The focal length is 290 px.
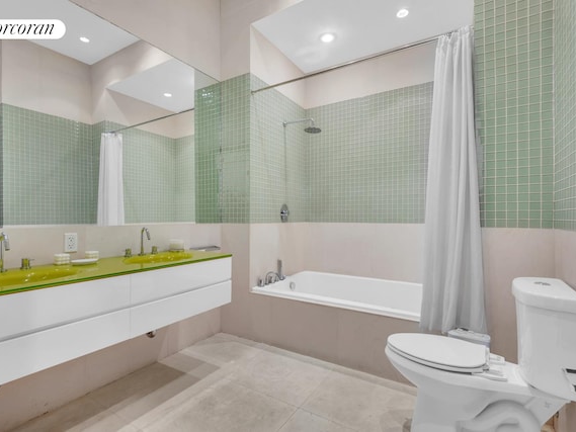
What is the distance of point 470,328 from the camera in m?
1.68

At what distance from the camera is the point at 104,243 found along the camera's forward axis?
71.4 inches

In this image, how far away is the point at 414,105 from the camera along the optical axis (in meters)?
2.75

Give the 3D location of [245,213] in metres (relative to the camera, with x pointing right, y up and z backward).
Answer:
(-0.37, 0.02, -2.55)

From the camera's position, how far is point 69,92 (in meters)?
1.64

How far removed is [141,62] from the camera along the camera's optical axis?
2.01m

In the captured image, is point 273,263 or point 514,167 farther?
point 273,263

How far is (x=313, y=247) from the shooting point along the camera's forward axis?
10.8ft

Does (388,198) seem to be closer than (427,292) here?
No

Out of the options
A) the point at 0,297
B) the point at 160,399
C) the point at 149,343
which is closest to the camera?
the point at 0,297

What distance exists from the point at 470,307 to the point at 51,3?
284cm

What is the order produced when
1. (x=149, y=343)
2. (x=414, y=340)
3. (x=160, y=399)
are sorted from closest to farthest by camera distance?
(x=414, y=340) < (x=160, y=399) < (x=149, y=343)

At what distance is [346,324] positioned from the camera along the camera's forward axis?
2.07m

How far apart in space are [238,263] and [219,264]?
583mm

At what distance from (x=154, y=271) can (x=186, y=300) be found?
0.97ft

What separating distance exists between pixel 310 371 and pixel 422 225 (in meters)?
1.61

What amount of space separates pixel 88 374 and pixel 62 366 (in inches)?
7.0

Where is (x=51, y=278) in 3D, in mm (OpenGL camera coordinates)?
(-1128, -298, -1368)

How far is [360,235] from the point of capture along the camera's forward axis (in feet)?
9.87

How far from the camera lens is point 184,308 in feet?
5.62

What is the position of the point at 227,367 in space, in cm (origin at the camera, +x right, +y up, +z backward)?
(-43, -107, -206)

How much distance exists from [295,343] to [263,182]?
4.58 feet
